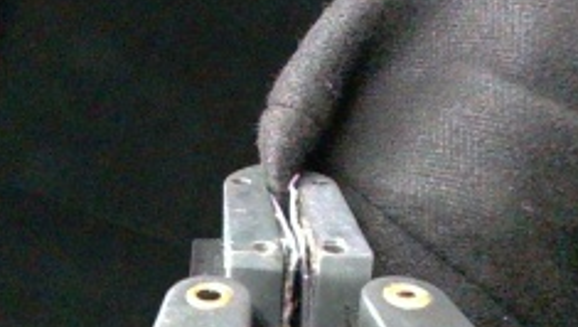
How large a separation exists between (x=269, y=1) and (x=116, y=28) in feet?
1.26

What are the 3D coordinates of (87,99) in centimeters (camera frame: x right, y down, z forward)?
(-43.9, -13.9, 112.5)

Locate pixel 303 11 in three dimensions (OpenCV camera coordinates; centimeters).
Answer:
(3.3, -38.4, 137.0)

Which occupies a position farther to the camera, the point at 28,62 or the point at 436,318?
the point at 28,62

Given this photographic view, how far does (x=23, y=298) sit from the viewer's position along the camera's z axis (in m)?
1.14

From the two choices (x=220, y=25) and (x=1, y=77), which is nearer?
(x=1, y=77)

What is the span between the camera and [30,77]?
1053mm

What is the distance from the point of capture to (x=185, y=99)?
124.8 centimetres

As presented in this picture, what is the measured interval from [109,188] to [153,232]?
0.16 meters

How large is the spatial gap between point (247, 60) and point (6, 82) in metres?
0.55

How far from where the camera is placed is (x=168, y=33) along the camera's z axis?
1.20 m

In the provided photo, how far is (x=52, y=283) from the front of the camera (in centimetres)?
116.6

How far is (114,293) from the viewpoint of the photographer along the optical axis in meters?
1.25

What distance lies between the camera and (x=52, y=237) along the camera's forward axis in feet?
3.76

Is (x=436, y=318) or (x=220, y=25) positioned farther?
(x=220, y=25)

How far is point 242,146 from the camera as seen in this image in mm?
1354

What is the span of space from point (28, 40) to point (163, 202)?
18.66 inches
